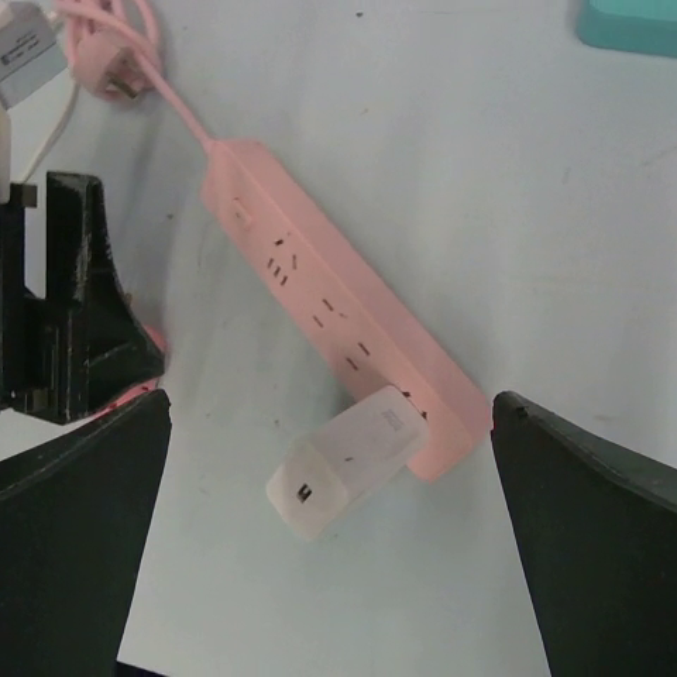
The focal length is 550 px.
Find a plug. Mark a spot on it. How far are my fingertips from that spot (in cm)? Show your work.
Where the fingertips would meet: at (329, 404), depth ≈ 14.9 cm
Plug: at (347, 459), depth ≈ 21.4 cm
Ahead = object depth - fingertip depth = 21.4 - 14.9 = 6.5 cm
Right of the fingertips ≈ 0.7 cm
Down from the fingertips ≈ 2.8 cm
Distance = √(ahead² + right² + down²) = √(6.5² + 0.7² + 2.8²) = 7.1 cm
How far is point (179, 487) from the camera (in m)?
0.299
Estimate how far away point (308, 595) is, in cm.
27.4
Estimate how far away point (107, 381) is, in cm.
25.7
